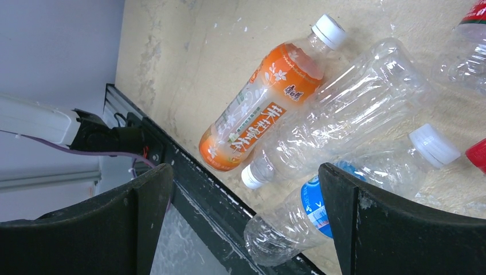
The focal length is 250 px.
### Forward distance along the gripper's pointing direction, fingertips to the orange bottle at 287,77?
11.2 cm

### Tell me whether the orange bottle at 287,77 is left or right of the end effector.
right

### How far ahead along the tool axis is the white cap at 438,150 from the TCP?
1.9 cm

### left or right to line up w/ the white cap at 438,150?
right

